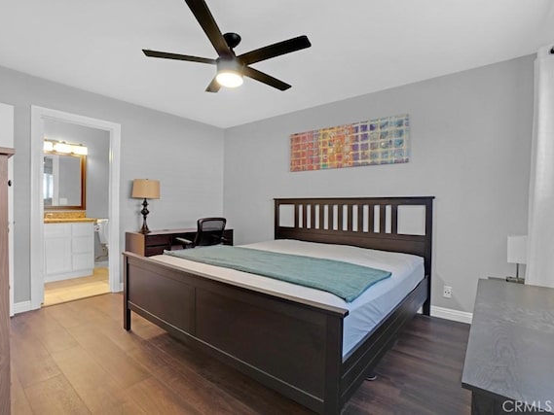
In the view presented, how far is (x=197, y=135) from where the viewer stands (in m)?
4.83

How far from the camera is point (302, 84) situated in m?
3.30

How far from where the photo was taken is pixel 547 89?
2.16 m

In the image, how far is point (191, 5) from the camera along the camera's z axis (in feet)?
5.21

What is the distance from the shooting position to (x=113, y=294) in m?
3.79

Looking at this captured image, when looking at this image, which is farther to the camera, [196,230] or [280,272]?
[196,230]

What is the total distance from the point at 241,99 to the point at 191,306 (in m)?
2.72

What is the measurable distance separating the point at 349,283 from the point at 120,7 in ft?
7.99

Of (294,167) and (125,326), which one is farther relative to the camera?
(294,167)

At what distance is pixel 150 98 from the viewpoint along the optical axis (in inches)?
151

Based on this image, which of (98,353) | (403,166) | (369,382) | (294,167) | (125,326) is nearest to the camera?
(369,382)

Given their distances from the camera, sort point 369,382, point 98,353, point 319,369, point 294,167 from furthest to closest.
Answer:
point 294,167 > point 98,353 > point 369,382 > point 319,369

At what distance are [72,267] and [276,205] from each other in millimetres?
3208

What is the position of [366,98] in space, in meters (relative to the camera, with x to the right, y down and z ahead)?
(1.09, -1.33, 3.55)

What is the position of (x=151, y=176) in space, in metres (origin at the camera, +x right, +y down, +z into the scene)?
(-1.81, -0.45, 4.26)

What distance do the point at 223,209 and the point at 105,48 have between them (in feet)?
10.1

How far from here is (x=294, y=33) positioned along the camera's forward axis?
2348 mm

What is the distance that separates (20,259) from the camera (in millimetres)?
3163

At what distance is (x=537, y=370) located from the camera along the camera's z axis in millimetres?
920

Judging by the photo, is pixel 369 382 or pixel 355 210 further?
pixel 355 210

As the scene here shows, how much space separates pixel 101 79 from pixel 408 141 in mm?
3447

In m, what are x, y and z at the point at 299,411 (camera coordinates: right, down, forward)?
(0.13, 1.17, 1.67)

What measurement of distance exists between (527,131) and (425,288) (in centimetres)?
172
